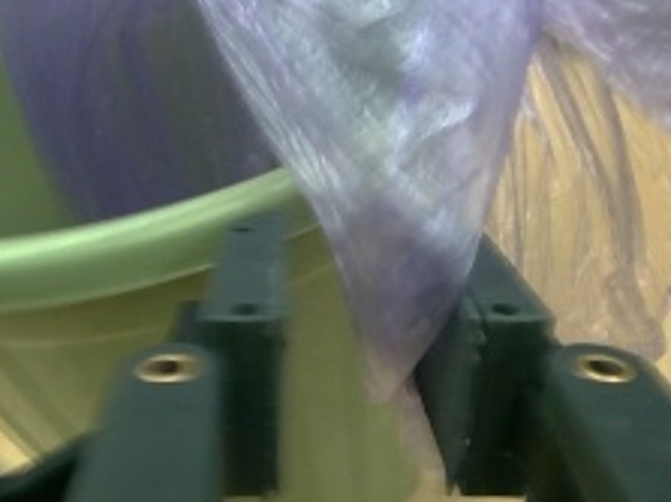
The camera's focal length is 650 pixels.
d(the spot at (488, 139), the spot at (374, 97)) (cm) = 2
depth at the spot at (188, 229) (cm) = 10
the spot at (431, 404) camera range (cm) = 9
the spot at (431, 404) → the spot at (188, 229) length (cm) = 5
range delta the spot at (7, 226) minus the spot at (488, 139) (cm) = 16
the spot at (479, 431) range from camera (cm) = 8
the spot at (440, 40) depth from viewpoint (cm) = 10
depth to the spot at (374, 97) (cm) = 10
